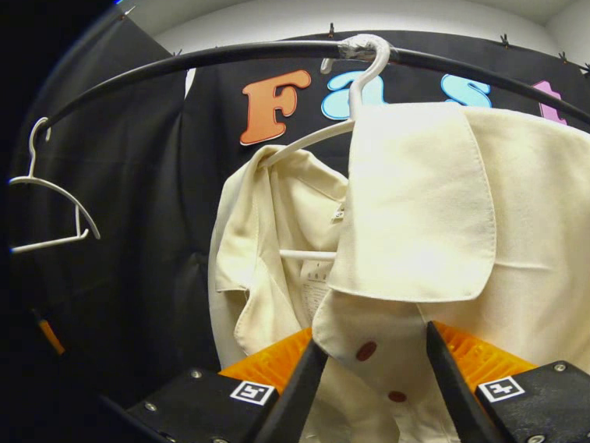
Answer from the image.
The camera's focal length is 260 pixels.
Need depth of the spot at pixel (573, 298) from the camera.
2.5 in
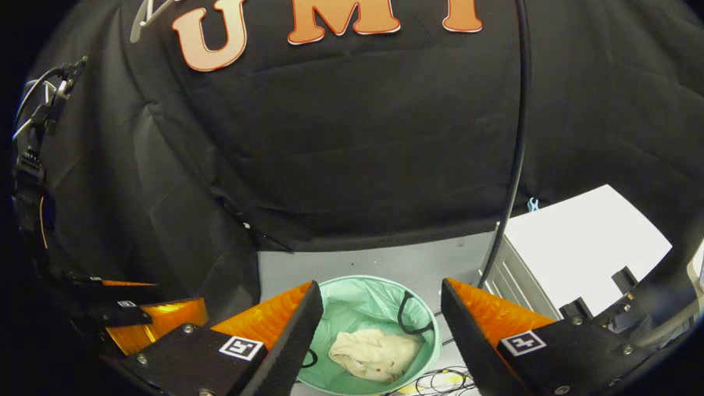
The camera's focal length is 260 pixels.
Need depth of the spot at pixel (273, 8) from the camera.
21.8 in
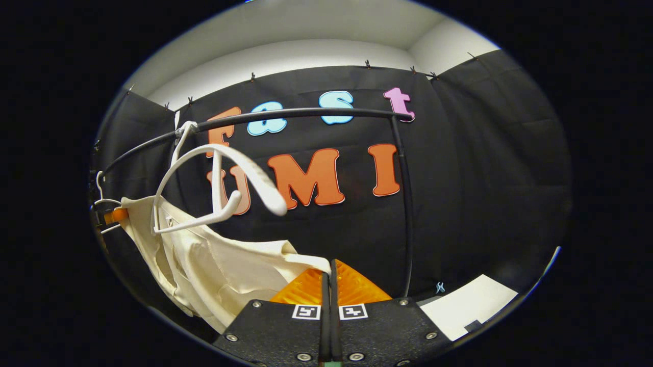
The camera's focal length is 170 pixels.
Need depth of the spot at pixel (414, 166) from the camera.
32.8 in
